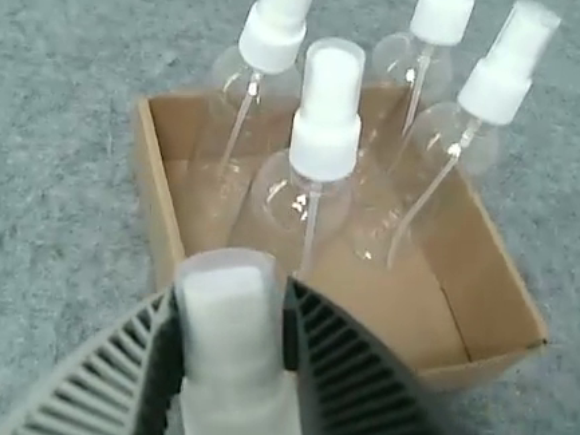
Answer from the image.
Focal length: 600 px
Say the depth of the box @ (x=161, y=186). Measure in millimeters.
around 304 mm
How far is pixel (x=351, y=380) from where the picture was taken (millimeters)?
around 102 mm
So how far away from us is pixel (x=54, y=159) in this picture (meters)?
around 0.366 m
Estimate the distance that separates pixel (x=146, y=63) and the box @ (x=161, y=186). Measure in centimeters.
around 15.9 cm
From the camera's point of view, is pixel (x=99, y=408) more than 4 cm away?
yes
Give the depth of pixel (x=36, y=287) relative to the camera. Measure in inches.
around 12.4 in
